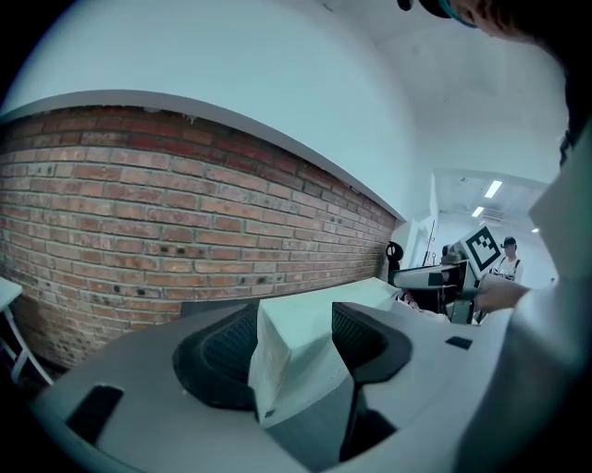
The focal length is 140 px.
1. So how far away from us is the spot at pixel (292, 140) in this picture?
44.1 centimeters
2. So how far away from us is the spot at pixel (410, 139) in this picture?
112.6 centimeters
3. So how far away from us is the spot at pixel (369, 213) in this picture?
106.0 centimeters
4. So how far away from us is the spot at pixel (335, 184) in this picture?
77.1 centimeters
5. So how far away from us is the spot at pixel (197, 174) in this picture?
39.3 centimeters
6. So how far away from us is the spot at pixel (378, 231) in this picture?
122.6 centimeters
